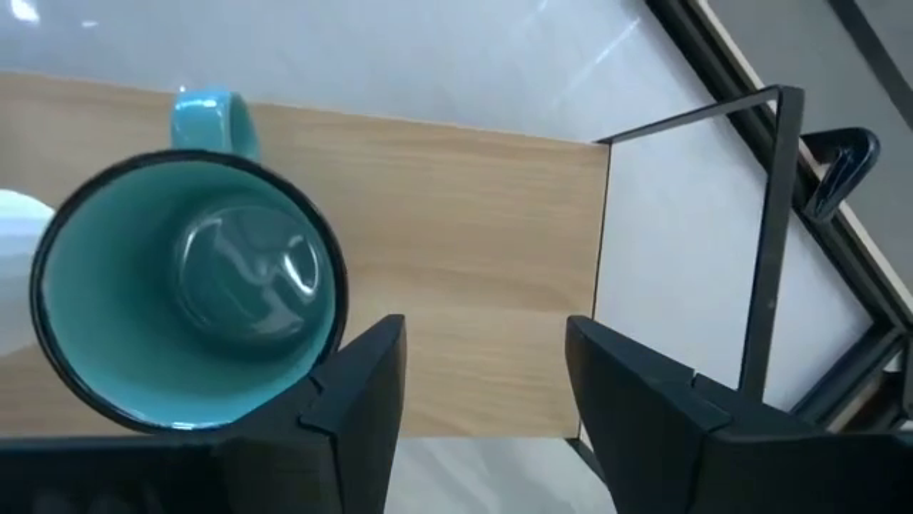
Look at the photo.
<question>Would a move to the left bring the gripper in line with the teal mug at (186, 286)? (Y/N)</question>
<answer>Y</answer>
<question>How far must the end effector move forward until its tips are level with the teal mug at (186, 286) (centimetres)?</question>
<answer>13.8 centimeters in the pointing direction.</answer>
